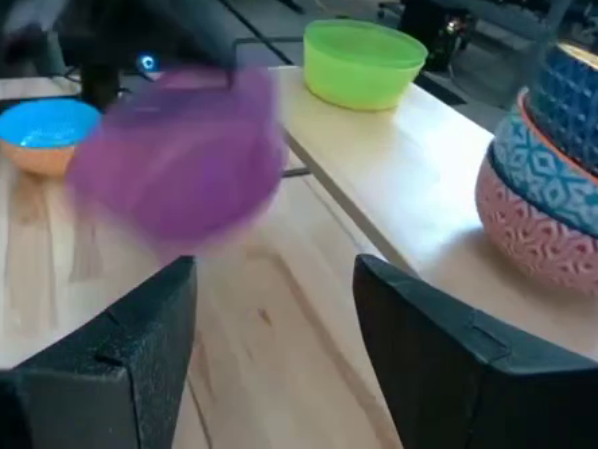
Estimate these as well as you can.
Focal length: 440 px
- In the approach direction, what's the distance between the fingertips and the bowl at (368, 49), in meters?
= 0.398
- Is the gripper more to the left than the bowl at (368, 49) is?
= Yes.
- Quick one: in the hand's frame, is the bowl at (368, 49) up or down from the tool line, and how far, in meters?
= up: 0.048
